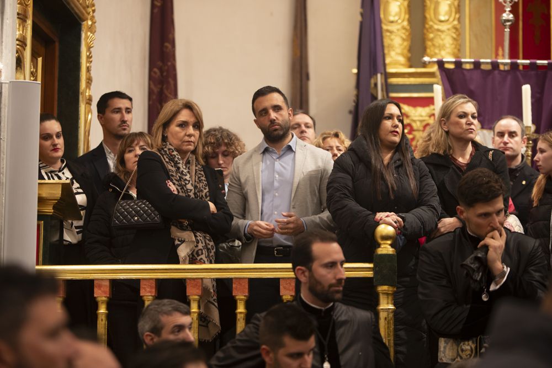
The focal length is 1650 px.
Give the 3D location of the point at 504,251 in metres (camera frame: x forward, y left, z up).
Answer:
(8.02, -1.11, -0.33)

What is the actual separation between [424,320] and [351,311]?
1030mm

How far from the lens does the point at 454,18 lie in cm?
1907

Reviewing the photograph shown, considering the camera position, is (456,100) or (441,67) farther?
(441,67)

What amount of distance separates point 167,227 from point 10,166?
2347mm

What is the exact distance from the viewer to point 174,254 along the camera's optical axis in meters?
9.08

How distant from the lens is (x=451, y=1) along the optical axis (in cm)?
1913

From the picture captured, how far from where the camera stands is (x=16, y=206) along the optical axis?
6763 millimetres

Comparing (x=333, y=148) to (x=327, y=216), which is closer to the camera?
(x=327, y=216)

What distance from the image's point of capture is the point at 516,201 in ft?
37.6

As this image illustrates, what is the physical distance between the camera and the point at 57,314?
11.1ft

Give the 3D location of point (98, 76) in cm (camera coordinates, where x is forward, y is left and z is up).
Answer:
(1505, 162, 98)

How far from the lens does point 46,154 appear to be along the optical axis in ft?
34.3

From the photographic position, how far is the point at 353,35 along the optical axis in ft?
64.9

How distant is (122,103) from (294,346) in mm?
5508

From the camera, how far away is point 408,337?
343 inches

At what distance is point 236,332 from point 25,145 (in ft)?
6.78

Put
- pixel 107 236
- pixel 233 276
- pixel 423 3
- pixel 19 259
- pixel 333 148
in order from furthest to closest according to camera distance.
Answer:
pixel 423 3, pixel 333 148, pixel 107 236, pixel 233 276, pixel 19 259

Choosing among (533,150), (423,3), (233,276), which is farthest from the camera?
(423,3)

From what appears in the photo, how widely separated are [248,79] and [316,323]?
1200 cm

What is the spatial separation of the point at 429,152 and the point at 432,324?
2.86 metres

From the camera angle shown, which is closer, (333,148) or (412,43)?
(333,148)

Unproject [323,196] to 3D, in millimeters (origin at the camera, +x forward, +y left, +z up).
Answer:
(10062, -288, -74)
